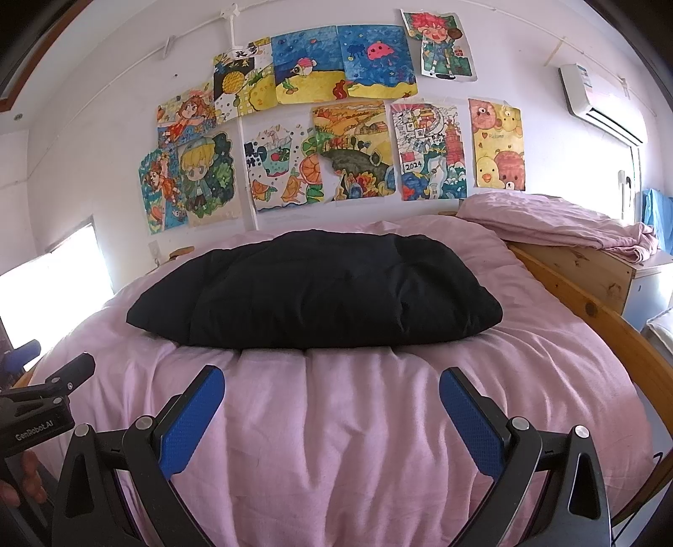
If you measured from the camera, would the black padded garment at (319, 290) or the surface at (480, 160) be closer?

It's the black padded garment at (319, 290).

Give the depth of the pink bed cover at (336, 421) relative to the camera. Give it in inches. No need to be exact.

The camera is 8 inches from the pink bed cover at (336, 421).

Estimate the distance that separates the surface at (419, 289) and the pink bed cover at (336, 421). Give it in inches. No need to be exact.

Somewhere around 7 inches.

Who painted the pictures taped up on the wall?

I can't tell from the photo who painted them.

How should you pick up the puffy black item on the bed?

I should pinch a good fold of its soft fabric with both grippers and lift gently so it doesn't snag or tear.

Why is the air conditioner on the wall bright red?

The air conditioner isn't red; it's white.

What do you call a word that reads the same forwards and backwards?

It's called a palindrome, like "level".

